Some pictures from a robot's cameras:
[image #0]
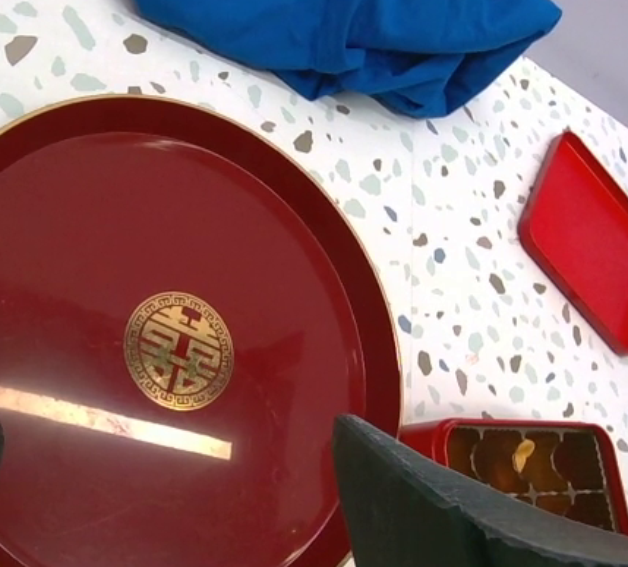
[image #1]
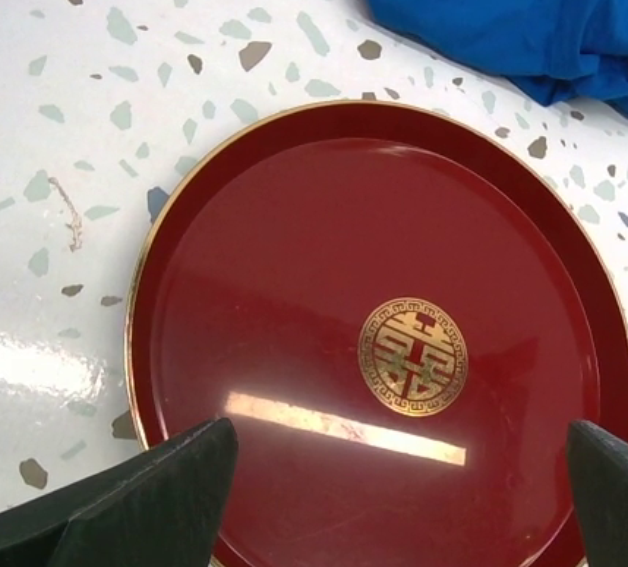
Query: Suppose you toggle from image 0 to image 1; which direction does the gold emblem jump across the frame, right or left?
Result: right
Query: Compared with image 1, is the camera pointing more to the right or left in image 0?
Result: right
